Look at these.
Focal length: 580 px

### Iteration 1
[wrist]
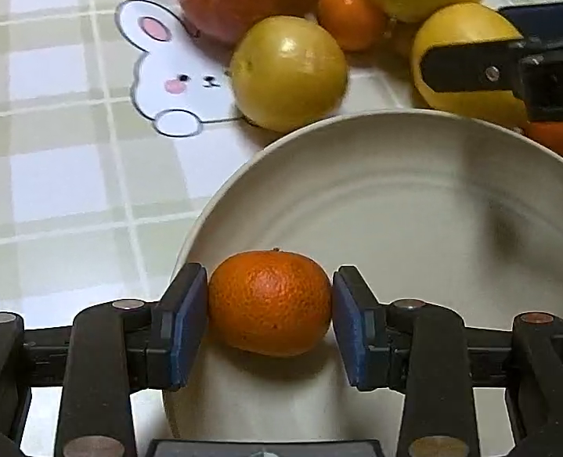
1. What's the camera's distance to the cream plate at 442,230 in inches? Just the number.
8.8
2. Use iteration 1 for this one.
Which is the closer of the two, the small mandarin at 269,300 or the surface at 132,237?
small mandarin at 269,300

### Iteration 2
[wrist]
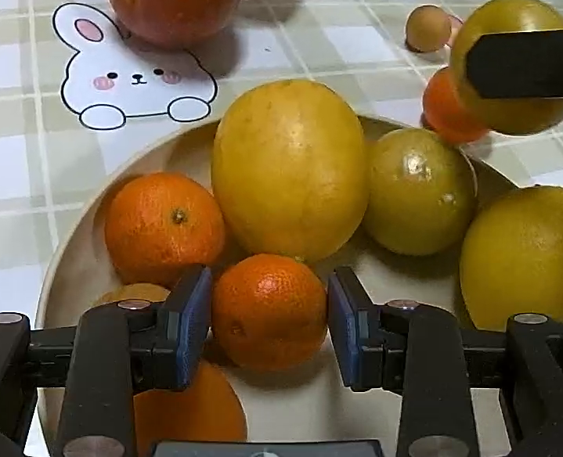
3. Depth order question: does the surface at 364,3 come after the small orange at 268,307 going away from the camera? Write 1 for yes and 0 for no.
1
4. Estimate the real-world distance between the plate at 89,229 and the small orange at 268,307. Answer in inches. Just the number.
2.4

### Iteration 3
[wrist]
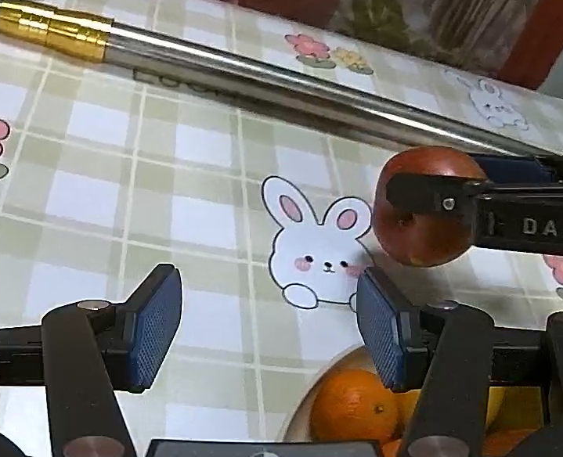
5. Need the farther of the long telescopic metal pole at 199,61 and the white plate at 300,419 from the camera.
long telescopic metal pole
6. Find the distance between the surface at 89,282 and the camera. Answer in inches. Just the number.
10.4
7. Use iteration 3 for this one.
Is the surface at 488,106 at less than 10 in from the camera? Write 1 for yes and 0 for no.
0
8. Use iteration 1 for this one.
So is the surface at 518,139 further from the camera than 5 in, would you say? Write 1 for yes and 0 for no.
1
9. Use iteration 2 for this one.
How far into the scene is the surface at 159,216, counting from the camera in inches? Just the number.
6.7
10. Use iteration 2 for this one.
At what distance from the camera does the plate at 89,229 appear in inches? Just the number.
6.8
